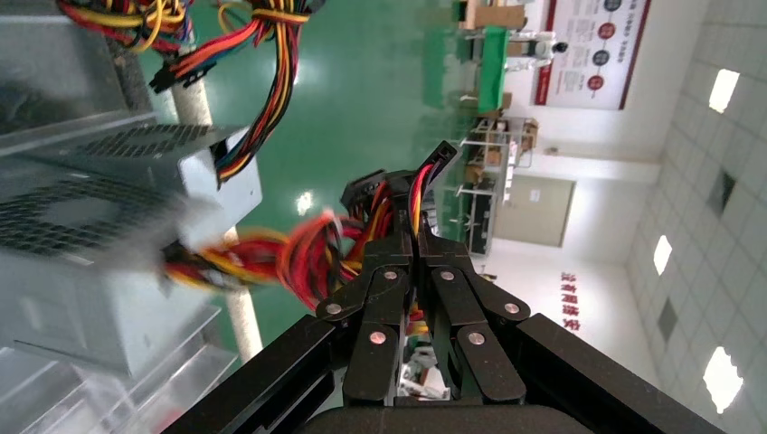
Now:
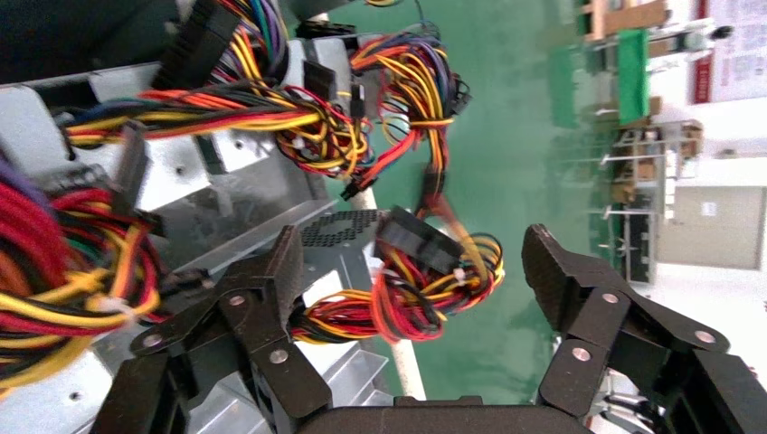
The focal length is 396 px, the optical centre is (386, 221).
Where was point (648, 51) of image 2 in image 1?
[507, 50]
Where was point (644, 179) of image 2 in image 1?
[491, 164]
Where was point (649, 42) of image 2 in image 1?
[509, 42]
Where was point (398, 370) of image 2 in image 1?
[232, 321]
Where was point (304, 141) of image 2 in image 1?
out of view
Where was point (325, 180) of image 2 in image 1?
[148, 88]
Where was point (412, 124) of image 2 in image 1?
[255, 12]
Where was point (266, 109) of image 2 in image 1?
out of view
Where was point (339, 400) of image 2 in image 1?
[156, 357]
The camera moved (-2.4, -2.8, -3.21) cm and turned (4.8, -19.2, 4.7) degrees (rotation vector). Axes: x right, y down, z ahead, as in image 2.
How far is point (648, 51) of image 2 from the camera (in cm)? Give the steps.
In image 1: (507, 50)
Lens distortion: small
With the camera's turn undone = (507, 50) rotated by (-4.8, 19.2, -4.7) degrees = (651, 46)
Parallax in y = 46 - 51 = -5 px, too small to triangulate
Depth by eye ≈ 404.8 cm
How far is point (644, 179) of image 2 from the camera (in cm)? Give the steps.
In image 1: (491, 164)
Lens distortion: small
With the camera's turn undone = (491, 164) rotated by (-4.8, 19.2, -4.7) degrees = (647, 176)
Parallax in x = 647 - 644 = 3 px, too small to triangulate
Depth by eye ≈ 452.8 cm
